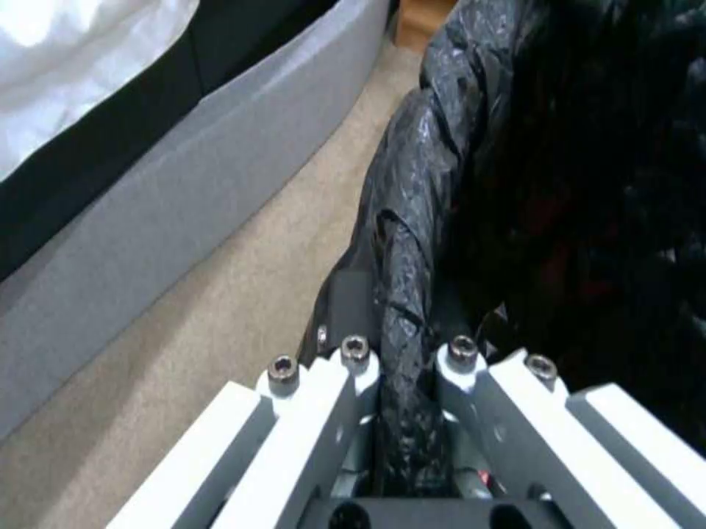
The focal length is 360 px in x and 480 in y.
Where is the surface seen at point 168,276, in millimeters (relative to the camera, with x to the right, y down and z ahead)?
(-293, 15, 556)

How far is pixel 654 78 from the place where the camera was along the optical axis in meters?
0.165

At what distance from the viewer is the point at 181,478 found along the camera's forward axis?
65mm

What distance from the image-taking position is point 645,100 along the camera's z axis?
171 mm

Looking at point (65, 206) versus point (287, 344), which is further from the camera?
point (287, 344)

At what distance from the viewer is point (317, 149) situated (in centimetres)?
77.7

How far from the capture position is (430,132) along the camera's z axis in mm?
138

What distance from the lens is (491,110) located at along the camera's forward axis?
159 millimetres

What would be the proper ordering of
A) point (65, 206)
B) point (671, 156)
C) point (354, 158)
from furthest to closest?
point (354, 158)
point (65, 206)
point (671, 156)

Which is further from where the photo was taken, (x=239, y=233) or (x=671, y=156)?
(x=239, y=233)

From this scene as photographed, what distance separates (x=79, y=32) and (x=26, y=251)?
0.184 meters

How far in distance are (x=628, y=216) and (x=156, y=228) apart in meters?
0.527

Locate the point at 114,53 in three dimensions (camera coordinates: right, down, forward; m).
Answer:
(-0.218, -0.143, 0.319)

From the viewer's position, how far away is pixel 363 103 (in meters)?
0.888

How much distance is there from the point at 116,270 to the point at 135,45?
0.784ft

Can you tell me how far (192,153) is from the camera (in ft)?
1.651

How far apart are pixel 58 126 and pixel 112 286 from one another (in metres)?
0.214

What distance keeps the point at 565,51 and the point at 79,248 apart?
0.493 m

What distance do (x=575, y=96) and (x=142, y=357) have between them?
22.19 inches

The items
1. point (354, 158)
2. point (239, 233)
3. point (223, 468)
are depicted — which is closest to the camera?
point (223, 468)

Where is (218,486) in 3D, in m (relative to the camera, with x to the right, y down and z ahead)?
(-0.027, 0.033, 0.069)

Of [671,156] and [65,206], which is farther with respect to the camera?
[65,206]

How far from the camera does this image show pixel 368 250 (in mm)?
127
